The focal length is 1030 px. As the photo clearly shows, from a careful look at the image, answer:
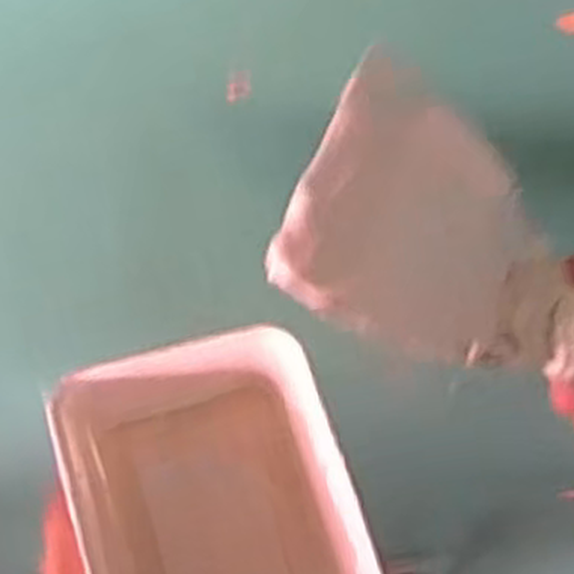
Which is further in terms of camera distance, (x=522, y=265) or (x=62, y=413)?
(x=62, y=413)

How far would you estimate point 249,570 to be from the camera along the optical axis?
0.458 metres

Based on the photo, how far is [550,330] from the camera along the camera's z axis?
0.324 m

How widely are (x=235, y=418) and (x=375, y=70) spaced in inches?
8.50

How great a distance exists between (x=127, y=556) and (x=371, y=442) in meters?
1.090

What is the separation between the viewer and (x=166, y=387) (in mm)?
470

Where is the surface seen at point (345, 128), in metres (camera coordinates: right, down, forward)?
(0.017, -0.046, 0.304)

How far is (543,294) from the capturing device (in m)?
0.327

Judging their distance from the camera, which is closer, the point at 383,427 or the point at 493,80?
the point at 493,80

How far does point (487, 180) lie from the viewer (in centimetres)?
33.3

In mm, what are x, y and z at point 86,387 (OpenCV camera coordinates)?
(-87, 44, 450)

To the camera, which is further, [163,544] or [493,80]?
[493,80]

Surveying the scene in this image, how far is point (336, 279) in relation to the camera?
28.5cm

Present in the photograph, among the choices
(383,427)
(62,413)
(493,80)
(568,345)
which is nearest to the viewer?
(568,345)

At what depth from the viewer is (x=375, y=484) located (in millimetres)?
1505

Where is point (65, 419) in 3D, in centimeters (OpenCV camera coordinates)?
(-9.5, 5.7, 44.1)

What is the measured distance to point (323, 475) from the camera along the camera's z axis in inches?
17.69

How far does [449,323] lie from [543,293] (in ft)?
0.132

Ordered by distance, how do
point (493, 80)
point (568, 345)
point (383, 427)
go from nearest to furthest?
point (568, 345), point (493, 80), point (383, 427)

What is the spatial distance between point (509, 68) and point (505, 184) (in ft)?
0.657

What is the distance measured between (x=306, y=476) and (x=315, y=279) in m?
0.211

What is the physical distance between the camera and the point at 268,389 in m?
0.482

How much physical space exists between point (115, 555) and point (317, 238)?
8.96 inches
